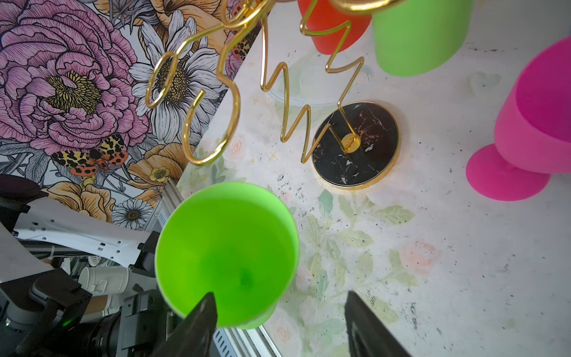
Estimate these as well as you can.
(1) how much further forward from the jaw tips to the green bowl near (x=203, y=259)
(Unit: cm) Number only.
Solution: 4.6
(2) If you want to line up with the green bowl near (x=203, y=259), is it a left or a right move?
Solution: left
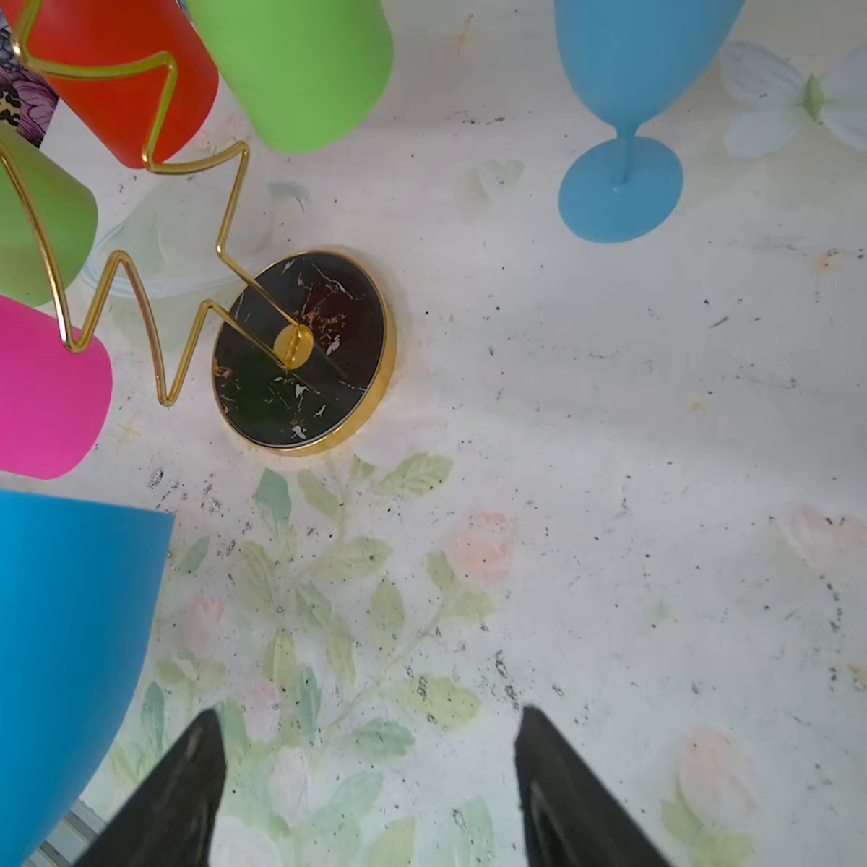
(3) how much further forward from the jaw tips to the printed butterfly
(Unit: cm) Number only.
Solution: 28.7
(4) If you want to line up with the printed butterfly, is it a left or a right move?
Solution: right
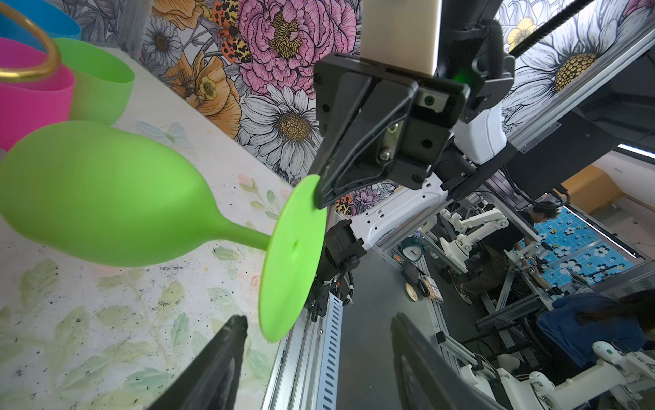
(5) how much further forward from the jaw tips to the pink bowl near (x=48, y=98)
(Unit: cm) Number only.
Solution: 19.7
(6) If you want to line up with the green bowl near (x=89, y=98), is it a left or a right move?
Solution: left
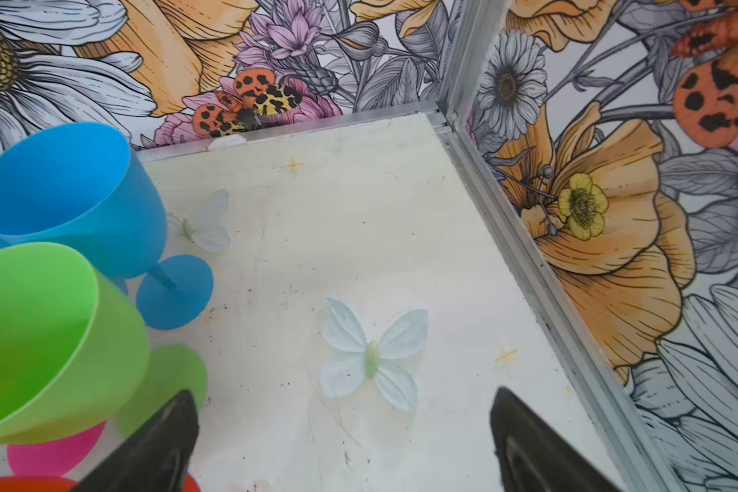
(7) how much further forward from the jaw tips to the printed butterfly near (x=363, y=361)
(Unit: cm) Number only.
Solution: 14.7
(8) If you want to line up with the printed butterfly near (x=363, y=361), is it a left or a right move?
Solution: right
